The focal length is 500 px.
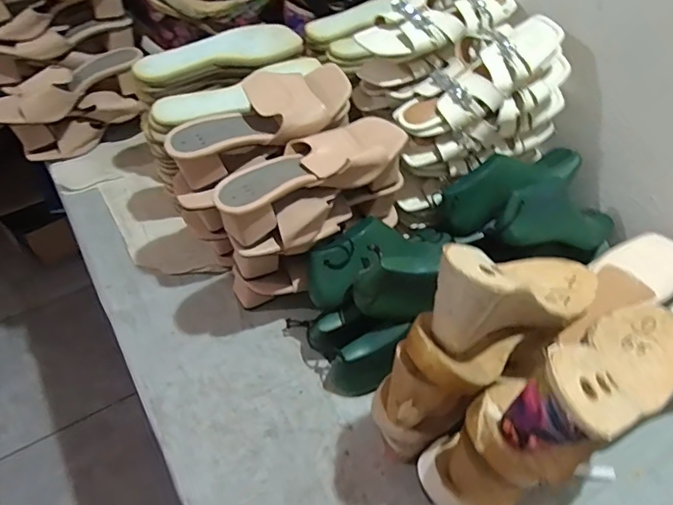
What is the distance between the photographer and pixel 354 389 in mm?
639

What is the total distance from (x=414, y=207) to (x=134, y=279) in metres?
0.412

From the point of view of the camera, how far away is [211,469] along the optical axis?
58.6 cm

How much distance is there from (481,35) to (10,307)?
1473mm

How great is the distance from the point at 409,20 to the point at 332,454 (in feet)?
1.834

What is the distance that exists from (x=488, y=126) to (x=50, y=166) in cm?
68.6

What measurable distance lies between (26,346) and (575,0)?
1512 mm

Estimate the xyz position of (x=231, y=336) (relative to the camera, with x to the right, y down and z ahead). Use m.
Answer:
(-0.140, 0.112, 0.688)

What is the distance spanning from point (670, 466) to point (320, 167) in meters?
0.558

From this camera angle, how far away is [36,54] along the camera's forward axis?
78.8 centimetres

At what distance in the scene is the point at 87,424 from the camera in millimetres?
1299

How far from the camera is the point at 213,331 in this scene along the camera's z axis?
68.9cm

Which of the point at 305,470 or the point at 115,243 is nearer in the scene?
the point at 305,470

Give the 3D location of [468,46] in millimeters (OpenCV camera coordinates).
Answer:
(184, -285, 680)

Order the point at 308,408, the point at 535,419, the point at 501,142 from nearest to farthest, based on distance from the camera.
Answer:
the point at 535,419 < the point at 308,408 < the point at 501,142

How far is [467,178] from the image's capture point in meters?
0.698

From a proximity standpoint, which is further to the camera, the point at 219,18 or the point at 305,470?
the point at 219,18

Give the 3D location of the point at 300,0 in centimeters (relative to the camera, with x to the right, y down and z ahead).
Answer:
(-6.4, -46.1, 90.4)

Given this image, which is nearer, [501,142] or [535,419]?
[535,419]

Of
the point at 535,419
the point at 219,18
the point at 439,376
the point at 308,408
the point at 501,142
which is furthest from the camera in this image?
the point at 219,18

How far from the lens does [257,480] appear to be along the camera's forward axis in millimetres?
585

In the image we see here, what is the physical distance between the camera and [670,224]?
0.667 m

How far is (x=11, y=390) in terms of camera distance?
135.9 cm
